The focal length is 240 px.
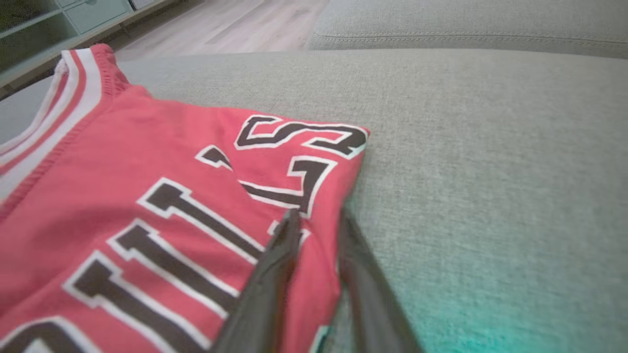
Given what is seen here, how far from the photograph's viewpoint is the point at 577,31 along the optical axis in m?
0.285

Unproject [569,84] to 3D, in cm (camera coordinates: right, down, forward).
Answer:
(14.4, -6.4, 12.9)

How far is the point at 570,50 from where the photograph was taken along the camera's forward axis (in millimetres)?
289

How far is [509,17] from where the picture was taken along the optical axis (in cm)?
30.6

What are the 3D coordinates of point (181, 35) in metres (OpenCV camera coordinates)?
(-0.840, -1.022, 1.498)

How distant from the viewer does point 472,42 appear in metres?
0.318

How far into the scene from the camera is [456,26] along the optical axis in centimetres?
32.5

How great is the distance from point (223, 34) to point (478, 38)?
4.842 feet

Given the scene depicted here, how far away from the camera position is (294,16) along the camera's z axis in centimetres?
138.0

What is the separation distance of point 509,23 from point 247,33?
1.360m

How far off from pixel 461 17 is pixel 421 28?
5.3 cm

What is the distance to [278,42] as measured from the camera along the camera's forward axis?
115.9 cm

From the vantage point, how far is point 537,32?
0.298 m

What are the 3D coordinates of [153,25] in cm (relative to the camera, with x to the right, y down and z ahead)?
(-121.8, -129.4, 177.5)

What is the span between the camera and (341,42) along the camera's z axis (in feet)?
1.224
